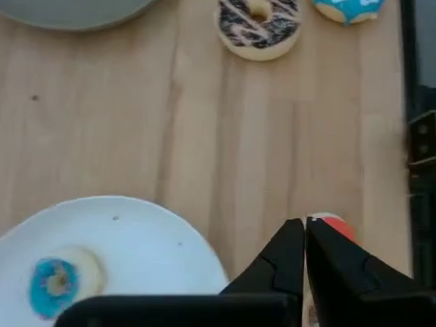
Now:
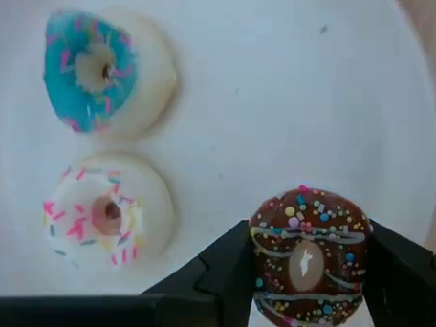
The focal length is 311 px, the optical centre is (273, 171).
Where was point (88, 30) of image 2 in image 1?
[55, 266]
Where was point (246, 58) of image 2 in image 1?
[138, 266]
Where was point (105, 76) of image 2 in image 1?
[63, 286]
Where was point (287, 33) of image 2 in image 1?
[157, 253]
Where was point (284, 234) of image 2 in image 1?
out of view
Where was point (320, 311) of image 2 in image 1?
out of view
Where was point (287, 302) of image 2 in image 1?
out of view
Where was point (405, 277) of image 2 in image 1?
on the gripper
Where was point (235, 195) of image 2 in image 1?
out of view
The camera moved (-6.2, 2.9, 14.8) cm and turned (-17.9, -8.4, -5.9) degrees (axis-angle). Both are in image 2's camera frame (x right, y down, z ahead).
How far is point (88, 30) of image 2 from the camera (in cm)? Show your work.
Same point in image 1: (55, 266)
Lens distortion: small
Without the rotation = (55, 266) rotated by (17.9, 8.4, 5.9) degrees = (120, 145)
Shift in y = 145 - 30 = 115 px
Pixels from centre = 145 - 171 = -26 px
Depth = (focal length · move down - pixels from centre · move ahead) / shift = (311 · 2.9 - (-26) · 14.8) / 115 = (901.9 - (-384.8)) / 115 = 1286.7 / 115 = 11.2 cm
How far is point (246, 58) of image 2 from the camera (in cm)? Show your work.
Same point in image 1: (138, 266)
Lens distortion: small
Without the rotation = (138, 266) rotated by (17.9, 8.4, 5.9) degrees = (190, 153)
Shift in y = 153 - 58 = 95 px
Pixels from centre = 153 - 171 = -18 px
Depth = (focal length · move down - pixels from centre · move ahead) / shift = (311 · 2.9 - (-18) · 14.8) / 95 = (901.9 - (-266.4)) / 95 = 1168.3 / 95 = 12.3 cm
